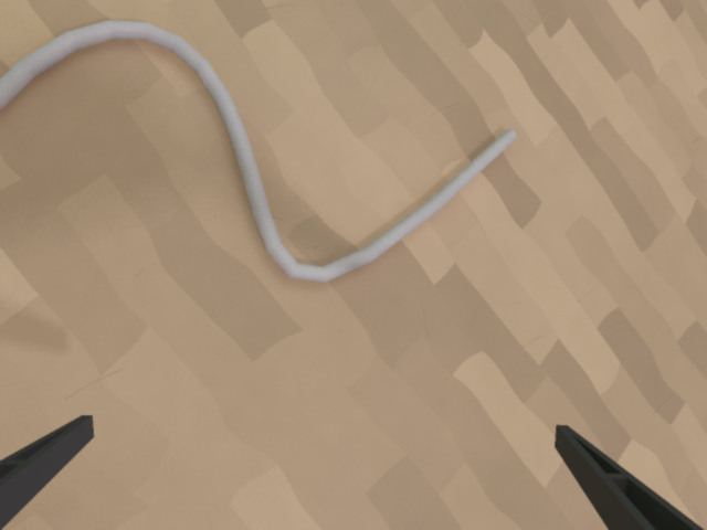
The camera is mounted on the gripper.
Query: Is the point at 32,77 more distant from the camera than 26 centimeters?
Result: no
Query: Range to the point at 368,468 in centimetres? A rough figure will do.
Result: 18
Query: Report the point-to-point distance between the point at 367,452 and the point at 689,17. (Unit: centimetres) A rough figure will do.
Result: 30
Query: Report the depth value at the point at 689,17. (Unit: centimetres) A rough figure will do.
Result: 30
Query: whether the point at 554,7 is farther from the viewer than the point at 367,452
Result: yes
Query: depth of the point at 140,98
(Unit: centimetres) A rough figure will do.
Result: 17
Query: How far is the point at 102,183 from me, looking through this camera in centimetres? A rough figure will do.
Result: 16
